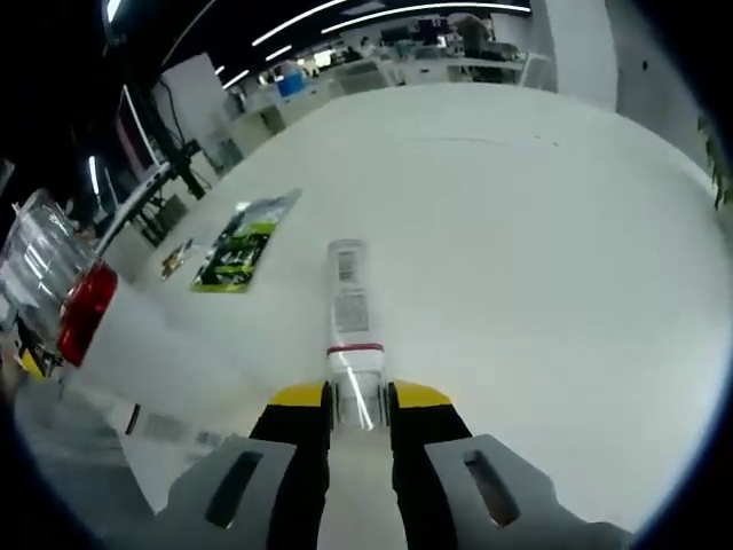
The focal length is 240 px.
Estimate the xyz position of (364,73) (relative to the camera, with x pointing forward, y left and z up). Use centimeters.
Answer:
(132.9, -1.7, 148.7)

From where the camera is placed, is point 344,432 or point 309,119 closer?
point 344,432

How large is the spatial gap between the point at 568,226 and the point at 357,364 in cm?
20.0

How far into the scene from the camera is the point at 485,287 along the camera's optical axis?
14.4cm

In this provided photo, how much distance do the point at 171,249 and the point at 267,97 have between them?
2945 mm

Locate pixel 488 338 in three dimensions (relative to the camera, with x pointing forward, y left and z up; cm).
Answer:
(12.4, -7.2, -3.6)

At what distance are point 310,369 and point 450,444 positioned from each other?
104mm

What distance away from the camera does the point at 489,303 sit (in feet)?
0.448

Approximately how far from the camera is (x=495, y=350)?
4.66 inches

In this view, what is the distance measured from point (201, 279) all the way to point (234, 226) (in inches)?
3.51

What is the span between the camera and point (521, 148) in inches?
9.34

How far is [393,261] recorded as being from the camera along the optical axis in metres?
0.180

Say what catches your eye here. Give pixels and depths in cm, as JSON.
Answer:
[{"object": "tube", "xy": [349, 332], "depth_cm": 12.3}, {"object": "white table", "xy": [550, 228], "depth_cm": 15.4}]

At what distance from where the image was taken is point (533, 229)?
6.23 inches

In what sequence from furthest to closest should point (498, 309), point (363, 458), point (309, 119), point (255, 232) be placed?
1. point (309, 119)
2. point (255, 232)
3. point (498, 309)
4. point (363, 458)

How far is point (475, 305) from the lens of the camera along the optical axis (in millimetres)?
139

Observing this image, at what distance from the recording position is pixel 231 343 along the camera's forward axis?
0.579ft

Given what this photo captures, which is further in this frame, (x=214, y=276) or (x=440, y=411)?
(x=214, y=276)
